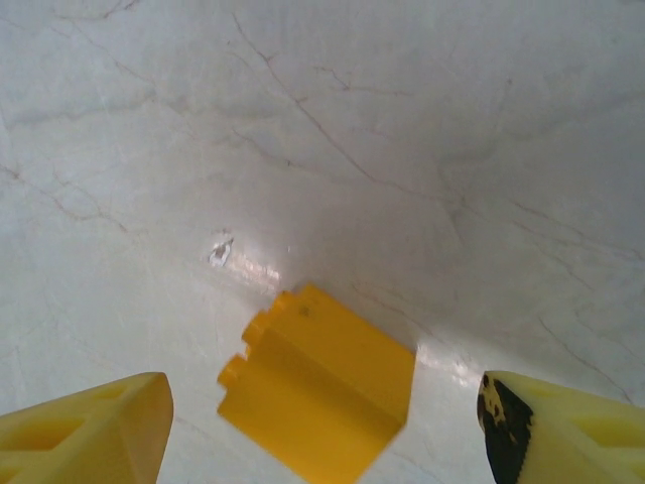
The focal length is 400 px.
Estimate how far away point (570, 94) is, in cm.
9.0
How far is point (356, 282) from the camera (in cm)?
11.6
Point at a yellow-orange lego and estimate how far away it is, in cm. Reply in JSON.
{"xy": [318, 388], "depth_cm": 9.1}
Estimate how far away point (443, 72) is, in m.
0.097
